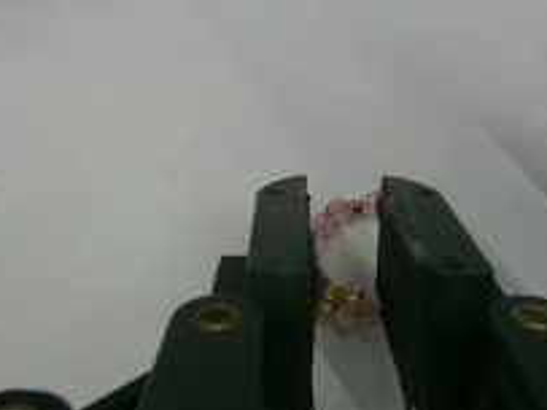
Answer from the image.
greater camera distance (pixel (270,171), pixel (413,238)):
Pixel (270,171)
distance from camera to pixel (445,98):
13.2 centimetres
nearer to lens (pixel (432,354) / pixel (462,184)):
Pixel (432,354)
dist pixel (136,271) to pixel (432,354):
7.7 centimetres
3D dist pixel (270,171) to pixel (462,184):
4.2 centimetres
